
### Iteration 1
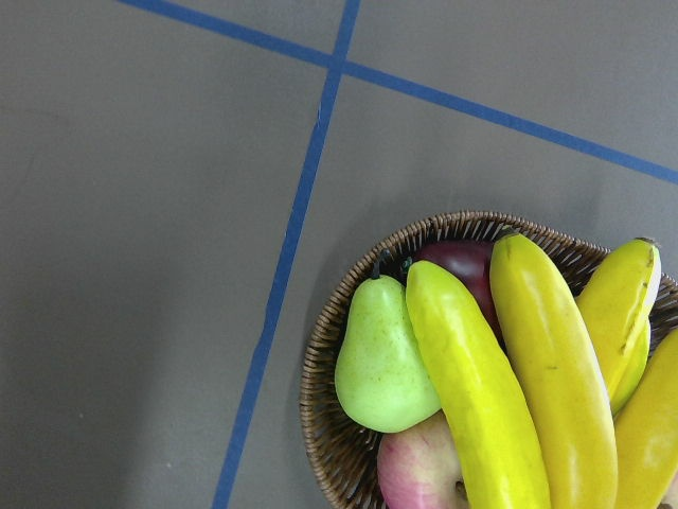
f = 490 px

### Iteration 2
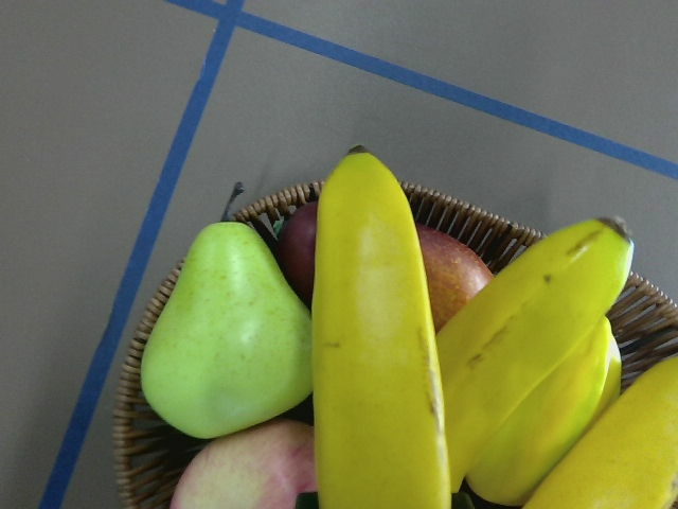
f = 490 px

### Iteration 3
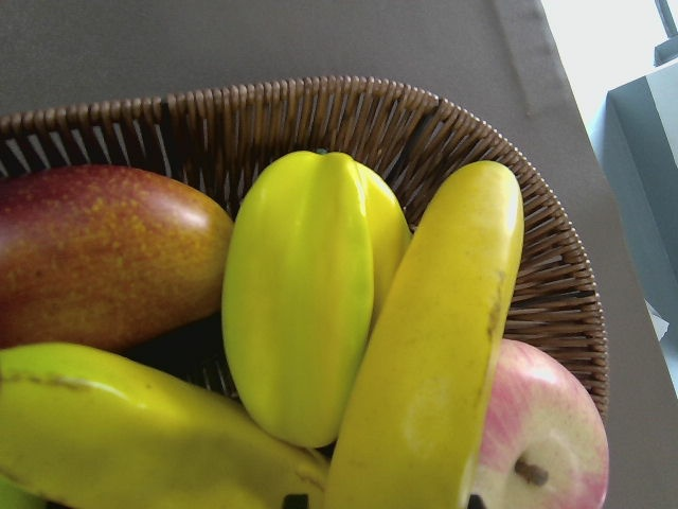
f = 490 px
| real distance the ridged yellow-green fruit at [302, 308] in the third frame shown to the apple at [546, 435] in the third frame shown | 8.4 cm |
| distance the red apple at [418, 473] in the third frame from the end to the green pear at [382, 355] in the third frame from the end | 6.9 cm |
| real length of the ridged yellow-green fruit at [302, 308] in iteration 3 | 8.1 cm |
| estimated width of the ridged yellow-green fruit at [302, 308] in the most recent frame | 4.6 cm |
